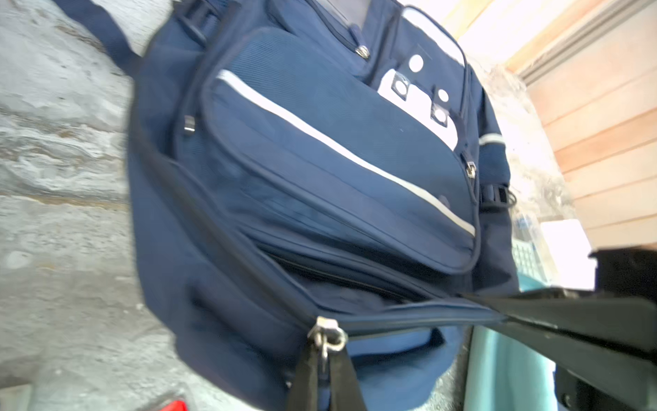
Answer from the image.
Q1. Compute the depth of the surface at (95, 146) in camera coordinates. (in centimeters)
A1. 16.9 cm

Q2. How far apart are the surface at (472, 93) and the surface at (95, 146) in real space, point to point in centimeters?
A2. 41.3 cm

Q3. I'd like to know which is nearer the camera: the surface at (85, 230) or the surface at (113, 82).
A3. the surface at (85, 230)

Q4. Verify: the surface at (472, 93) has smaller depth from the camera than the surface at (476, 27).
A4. yes

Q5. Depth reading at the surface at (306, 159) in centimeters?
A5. 15.7 cm

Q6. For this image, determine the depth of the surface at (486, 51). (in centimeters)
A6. 58.2 cm

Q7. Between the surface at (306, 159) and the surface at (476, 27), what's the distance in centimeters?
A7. 59.4 cm

